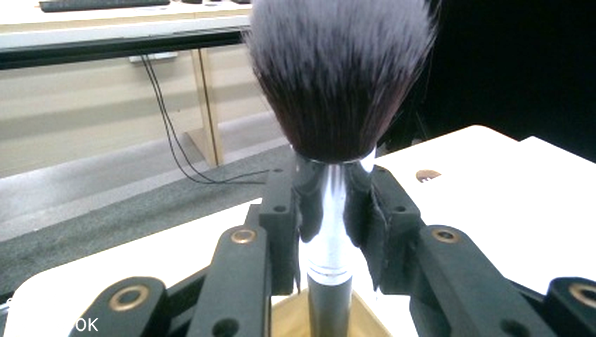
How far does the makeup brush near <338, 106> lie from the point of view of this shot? Around 6.8 centimeters.
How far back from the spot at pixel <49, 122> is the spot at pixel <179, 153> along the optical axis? It's 52.7 centimeters deeper.
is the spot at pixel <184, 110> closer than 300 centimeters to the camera yes
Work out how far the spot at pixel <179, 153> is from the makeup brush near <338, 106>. 165.5 centimeters or so.
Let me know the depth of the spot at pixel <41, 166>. Estimated at 112.9 centimeters.
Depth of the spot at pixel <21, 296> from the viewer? Depth: 31.2 centimeters.
